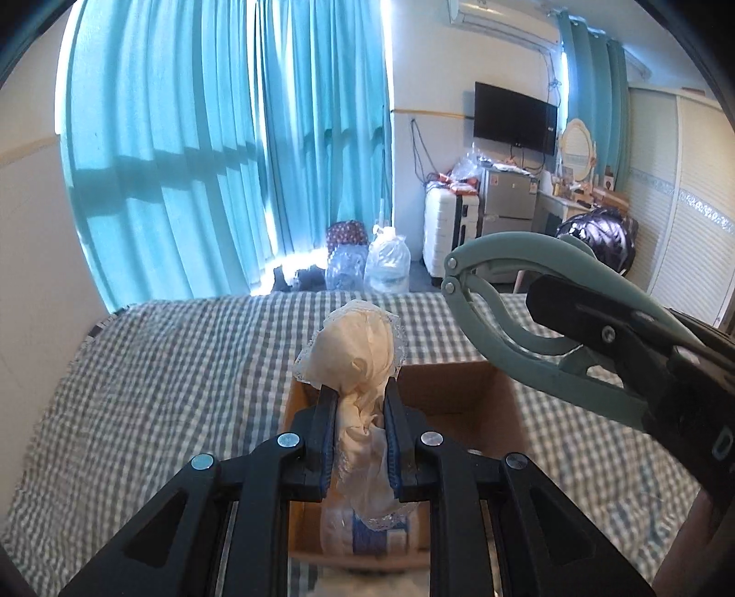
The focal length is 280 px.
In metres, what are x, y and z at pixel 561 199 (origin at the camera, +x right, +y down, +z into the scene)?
(1.431, -0.804, 1.483)

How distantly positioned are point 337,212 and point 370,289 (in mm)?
843

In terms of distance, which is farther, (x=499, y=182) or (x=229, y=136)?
(x=499, y=182)

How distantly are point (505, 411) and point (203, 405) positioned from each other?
38.8 cm

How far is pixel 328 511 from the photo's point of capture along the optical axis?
0.209 m

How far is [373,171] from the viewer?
6.263 ft

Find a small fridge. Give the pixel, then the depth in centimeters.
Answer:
[507, 202], 151.4 centimeters

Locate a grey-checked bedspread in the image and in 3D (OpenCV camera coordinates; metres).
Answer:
(174,367), at (-0.308, 0.090, 0.401)

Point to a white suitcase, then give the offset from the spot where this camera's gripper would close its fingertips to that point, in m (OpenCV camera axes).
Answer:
(445, 234), offset (0.546, -0.528, 1.505)

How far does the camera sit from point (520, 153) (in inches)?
63.26

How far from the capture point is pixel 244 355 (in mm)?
413

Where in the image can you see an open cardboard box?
[464, 390]

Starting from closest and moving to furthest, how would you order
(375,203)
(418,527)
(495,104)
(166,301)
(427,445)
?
(427,445), (418,527), (166,301), (495,104), (375,203)

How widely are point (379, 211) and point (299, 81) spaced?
1.187 m

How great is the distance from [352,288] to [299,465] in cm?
168.4

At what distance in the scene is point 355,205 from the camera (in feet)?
6.859

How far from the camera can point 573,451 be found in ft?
0.850

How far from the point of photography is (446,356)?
404 millimetres

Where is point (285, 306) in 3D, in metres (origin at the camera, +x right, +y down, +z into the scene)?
(-0.128, -0.014, 0.499)

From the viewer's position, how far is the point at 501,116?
1428 mm

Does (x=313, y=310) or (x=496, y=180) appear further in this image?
(x=496, y=180)

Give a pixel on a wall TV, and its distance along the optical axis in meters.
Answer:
[514,117], 1.412 meters
